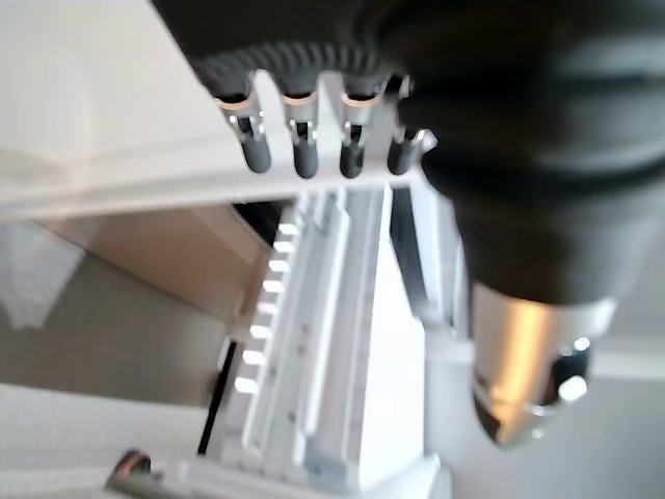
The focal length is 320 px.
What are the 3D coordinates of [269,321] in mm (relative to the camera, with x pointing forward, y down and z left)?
(358, 59, 77)

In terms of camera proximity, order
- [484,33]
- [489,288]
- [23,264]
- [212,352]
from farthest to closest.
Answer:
[212,352] → [23,264] → [489,288] → [484,33]

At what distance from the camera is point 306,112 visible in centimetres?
13.5

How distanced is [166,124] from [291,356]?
0.25 m

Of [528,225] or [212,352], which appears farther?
[212,352]

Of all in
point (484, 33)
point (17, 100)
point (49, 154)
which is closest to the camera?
point (484, 33)

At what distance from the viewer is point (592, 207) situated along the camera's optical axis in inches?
2.70

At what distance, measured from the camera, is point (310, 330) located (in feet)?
1.10

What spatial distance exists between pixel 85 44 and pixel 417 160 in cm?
25.6

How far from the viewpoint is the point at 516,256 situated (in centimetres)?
8.8

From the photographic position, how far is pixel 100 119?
1.004 ft

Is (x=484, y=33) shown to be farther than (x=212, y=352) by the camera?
No

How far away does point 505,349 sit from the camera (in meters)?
0.12

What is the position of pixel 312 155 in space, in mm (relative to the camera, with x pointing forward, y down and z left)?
(168, -58, 14)

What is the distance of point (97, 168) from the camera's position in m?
0.38

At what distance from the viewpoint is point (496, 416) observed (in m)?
0.17

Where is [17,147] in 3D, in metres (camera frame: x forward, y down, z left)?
(0.370, -0.138, 0.369)

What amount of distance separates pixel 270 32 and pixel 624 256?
3.77 inches

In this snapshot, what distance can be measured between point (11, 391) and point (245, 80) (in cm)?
87.5

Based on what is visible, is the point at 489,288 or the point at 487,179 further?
the point at 489,288

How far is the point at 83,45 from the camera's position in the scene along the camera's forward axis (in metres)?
0.24

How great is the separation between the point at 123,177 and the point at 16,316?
51.2cm

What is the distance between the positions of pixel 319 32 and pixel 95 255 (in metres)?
0.95
